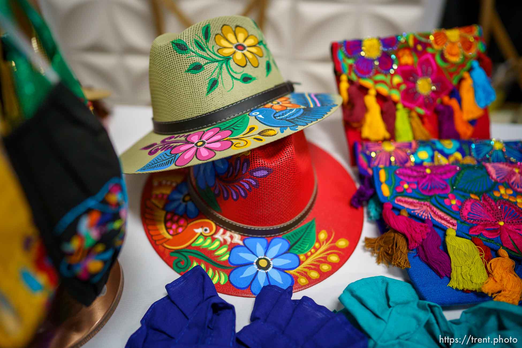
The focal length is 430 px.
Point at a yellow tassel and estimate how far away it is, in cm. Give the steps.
Position in the image: (464, 263)
Edge pixels: (452, 228), (475, 290)
Apparent size = √((475 − 452)² + (290 − 228)²) = 66 px
Physical size ≈ 8.9 cm
Distance from the camera = focal length × physical size ÷ apparent size = 430 × 8.9 ÷ 66 = 58.0 cm
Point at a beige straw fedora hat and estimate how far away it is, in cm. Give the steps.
Position in the image: (218, 97)
Edge pixels: (122, 155), (338, 95)
Apparent size = √((338 − 122)² + (155 − 95)²) = 224 px
Physical size ≈ 31.7 cm
Distance from the camera = focal length × physical size ÷ apparent size = 430 × 31.7 ÷ 224 = 60.9 cm
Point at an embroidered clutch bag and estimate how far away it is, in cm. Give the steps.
Position in the image: (415, 86)
Edge pixels: (339, 87), (489, 83)
Apparent size = √((489 − 339)² + (87 − 83)²) = 150 px
Physical size ≈ 27.7 cm
Distance from the camera = focal length × physical size ÷ apparent size = 430 × 27.7 ÷ 150 = 79.4 cm
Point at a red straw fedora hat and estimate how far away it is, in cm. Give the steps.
Position in the image: (256, 217)
Edge pixels: (143, 222), (362, 213)
Apparent size = √((362 − 143)² + (222 − 213)²) = 219 px
Physical size ≈ 33.2 cm
Distance from the camera = focal length × physical size ÷ apparent size = 430 × 33.2 ÷ 219 = 65.2 cm
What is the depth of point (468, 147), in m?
0.75
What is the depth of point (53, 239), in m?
0.44
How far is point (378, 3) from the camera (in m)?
0.97
